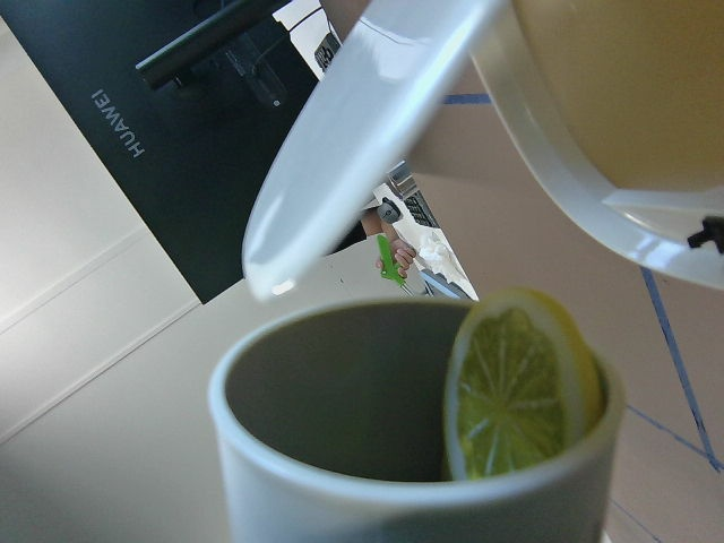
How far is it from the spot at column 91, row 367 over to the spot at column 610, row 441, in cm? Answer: 283.0 cm
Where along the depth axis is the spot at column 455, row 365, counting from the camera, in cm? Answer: 15.3 cm
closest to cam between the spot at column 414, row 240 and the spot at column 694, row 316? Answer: the spot at column 694, row 316
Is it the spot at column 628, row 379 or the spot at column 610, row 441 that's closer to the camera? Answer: the spot at column 610, row 441
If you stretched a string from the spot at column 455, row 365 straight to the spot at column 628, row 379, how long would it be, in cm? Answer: 50.2 cm
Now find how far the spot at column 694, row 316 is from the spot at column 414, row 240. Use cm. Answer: 103.0 cm
